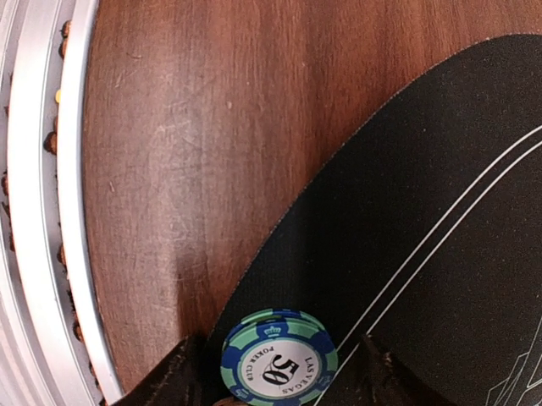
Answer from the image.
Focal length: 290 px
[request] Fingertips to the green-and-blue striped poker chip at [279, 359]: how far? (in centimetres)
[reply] 1.1 centimetres
